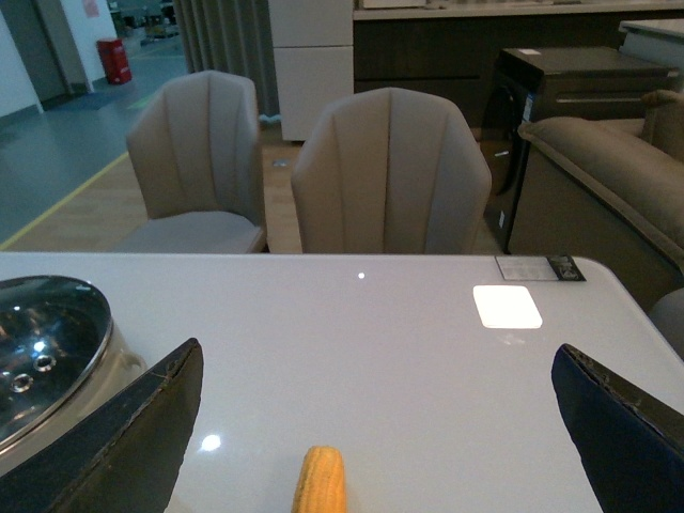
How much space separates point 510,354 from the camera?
587mm

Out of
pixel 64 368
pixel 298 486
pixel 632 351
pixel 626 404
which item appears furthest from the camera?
pixel 632 351

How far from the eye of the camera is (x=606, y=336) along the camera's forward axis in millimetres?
615

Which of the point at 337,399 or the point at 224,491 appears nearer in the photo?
the point at 224,491

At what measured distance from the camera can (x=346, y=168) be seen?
1063mm

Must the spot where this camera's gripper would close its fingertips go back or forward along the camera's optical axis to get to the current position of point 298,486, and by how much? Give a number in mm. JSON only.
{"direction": "forward", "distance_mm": 280}

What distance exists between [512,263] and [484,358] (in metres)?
0.241

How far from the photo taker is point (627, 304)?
2.214 ft

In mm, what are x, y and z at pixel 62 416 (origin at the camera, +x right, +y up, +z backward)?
(-225, -124, -339)

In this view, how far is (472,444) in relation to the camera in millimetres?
469

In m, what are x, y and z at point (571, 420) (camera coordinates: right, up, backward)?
(0.050, -0.035, -0.092)

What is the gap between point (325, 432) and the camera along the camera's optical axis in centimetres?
47.9

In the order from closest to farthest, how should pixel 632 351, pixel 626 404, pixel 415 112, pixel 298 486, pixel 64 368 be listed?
pixel 626 404, pixel 298 486, pixel 64 368, pixel 632 351, pixel 415 112

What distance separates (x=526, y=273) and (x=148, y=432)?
74.2 centimetres

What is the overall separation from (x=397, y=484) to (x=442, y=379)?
6.45 inches

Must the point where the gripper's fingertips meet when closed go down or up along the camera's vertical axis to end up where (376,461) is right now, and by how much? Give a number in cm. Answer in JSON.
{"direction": "down", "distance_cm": 18.7}

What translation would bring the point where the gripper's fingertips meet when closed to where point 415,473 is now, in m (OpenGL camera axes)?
(0.067, -0.195, -0.333)

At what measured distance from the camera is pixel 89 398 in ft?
1.179

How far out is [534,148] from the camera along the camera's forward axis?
1.729 metres

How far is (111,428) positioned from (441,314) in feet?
2.033

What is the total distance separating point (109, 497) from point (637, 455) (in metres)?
0.090

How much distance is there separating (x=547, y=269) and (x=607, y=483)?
72.3cm

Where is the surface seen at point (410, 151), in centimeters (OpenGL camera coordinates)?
(17.0, 27.4, -105.4)

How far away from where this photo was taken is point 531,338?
2.011 ft

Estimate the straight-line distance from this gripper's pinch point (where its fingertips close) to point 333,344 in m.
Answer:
0.515

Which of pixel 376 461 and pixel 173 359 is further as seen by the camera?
pixel 376 461
